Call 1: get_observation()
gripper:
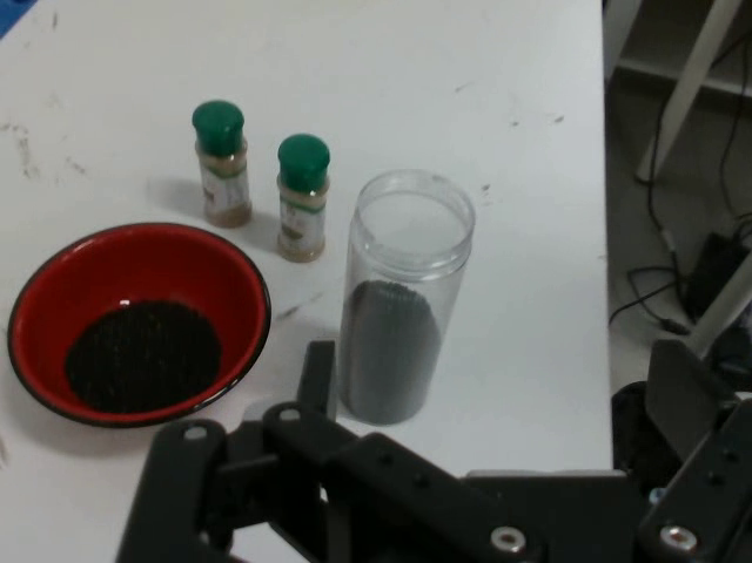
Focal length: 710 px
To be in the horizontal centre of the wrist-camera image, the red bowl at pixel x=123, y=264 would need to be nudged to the right.
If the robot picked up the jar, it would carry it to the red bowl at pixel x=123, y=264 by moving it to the left in the frame.
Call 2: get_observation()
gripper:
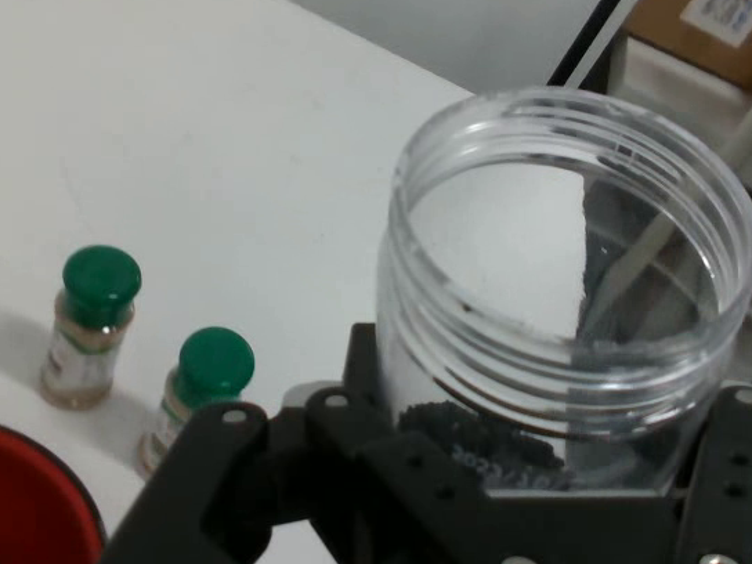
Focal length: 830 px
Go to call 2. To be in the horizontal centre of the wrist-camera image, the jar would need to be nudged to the right.
